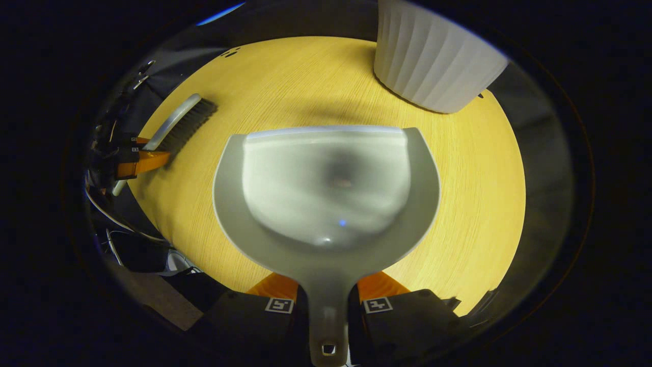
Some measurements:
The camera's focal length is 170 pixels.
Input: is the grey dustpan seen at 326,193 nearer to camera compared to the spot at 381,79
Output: yep
